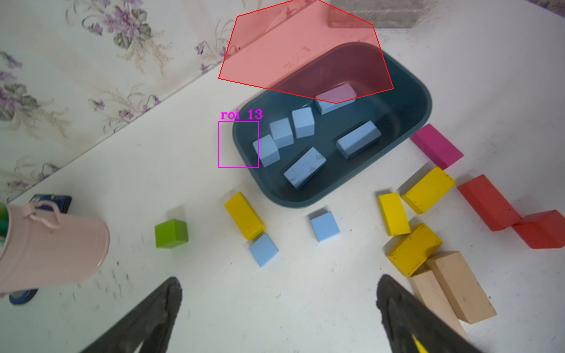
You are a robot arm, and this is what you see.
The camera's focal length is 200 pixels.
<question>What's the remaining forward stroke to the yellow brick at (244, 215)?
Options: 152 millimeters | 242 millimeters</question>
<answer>152 millimeters</answer>
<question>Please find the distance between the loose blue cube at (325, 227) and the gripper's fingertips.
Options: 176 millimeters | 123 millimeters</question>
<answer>176 millimeters</answer>
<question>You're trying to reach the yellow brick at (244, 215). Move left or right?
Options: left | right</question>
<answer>left</answer>
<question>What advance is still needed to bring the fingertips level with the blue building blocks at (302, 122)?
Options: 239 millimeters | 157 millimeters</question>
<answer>239 millimeters</answer>
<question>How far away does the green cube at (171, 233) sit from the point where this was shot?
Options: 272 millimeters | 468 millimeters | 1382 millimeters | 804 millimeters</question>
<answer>272 millimeters</answer>
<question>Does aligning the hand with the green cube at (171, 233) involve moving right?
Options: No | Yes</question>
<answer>No</answer>
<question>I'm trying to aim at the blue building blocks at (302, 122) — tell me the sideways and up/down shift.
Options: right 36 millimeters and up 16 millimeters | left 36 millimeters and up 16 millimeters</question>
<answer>right 36 millimeters and up 16 millimeters</answer>
